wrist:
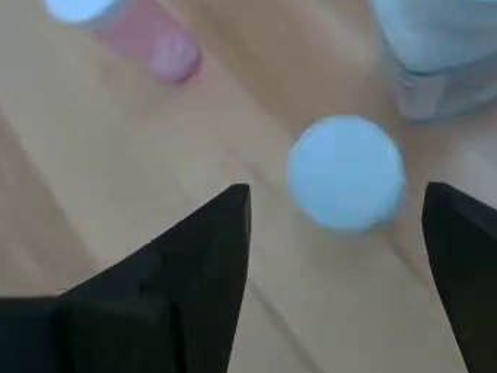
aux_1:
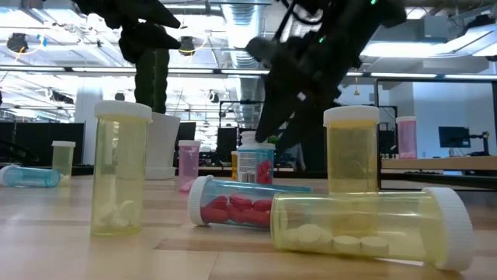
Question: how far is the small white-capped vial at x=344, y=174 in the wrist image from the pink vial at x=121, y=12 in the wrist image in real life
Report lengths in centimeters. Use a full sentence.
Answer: The straight-line distance between the pink vial at x=121, y=12 in the wrist image and the small white-capped vial at x=344, y=174 in the wrist image is 8.2 centimetres.

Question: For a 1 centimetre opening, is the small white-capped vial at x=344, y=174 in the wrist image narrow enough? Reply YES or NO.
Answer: NO.

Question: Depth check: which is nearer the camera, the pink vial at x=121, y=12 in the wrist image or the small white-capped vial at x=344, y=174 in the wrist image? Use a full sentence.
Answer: Between the pink vial at x=121, y=12 in the wrist image and the small white-capped vial at x=344, y=174 in the wrist image, the lens is nearest to the small white-capped vial.

